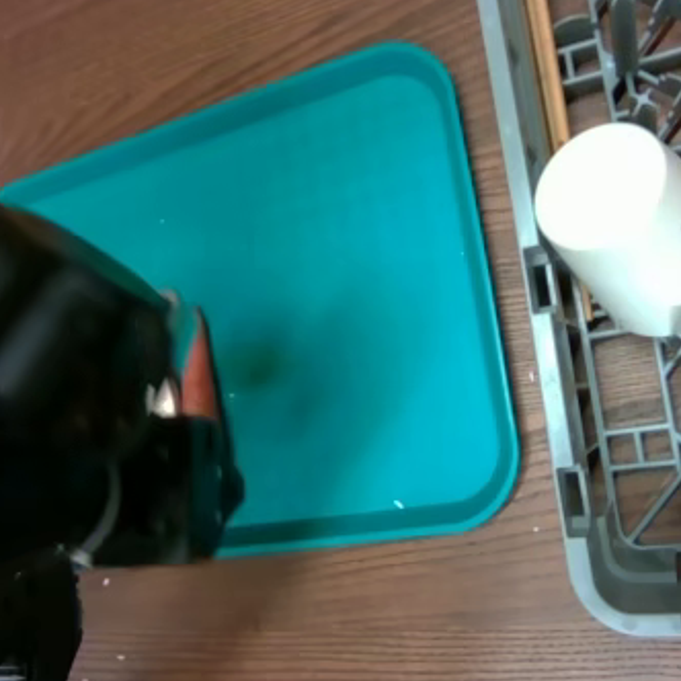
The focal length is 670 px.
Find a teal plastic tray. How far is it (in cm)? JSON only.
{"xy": [282, 206], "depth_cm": 45.1}
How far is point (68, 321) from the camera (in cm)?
20.4
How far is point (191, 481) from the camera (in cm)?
29.2
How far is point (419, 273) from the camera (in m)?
0.412
